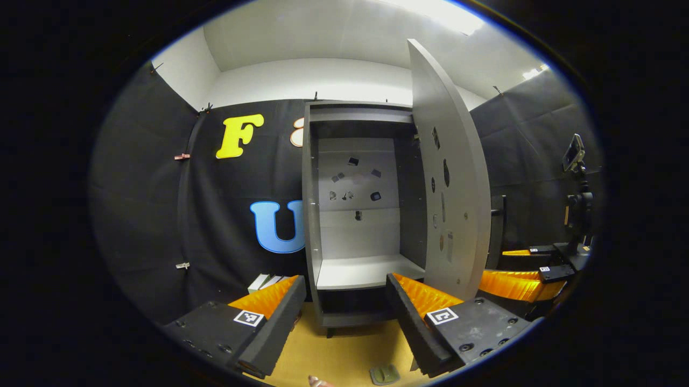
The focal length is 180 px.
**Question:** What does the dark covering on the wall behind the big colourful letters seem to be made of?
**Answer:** It seems to be made of black fabric.

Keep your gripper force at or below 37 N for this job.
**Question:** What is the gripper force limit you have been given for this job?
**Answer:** The gripper force limit is 37 N.

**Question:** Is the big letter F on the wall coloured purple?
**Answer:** No, the letter F is yellow.

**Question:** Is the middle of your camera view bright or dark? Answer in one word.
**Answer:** Bright

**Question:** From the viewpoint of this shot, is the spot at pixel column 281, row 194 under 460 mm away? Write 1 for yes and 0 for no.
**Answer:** 0

